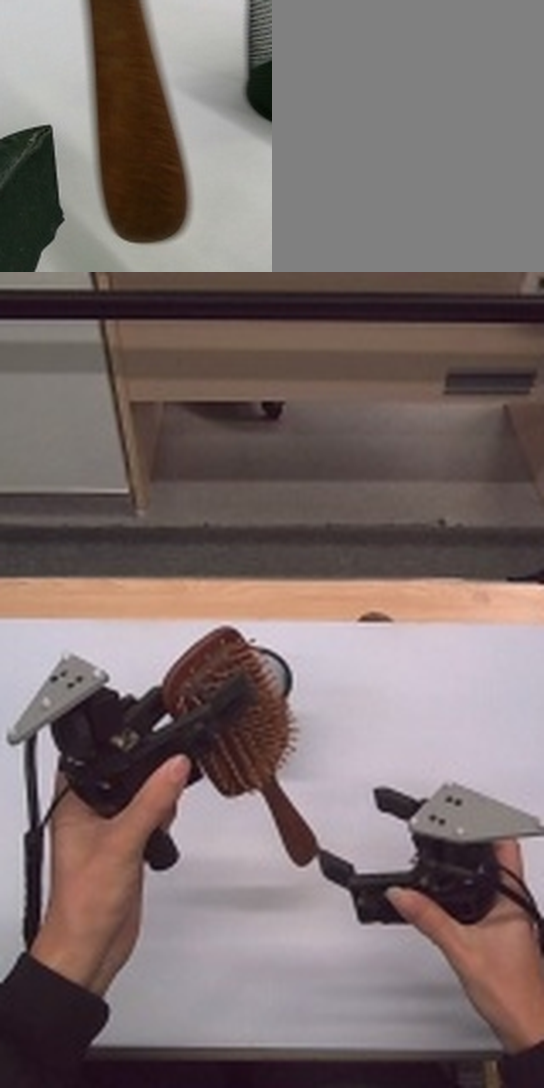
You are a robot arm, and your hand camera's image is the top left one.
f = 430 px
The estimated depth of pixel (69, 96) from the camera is 336 millimeters.
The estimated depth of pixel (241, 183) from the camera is 245 millimeters.
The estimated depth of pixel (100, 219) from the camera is 241 millimeters.
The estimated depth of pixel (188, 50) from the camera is 365 millimeters.
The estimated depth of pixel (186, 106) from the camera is 306 millimeters.
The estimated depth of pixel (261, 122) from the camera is 283 millimeters.
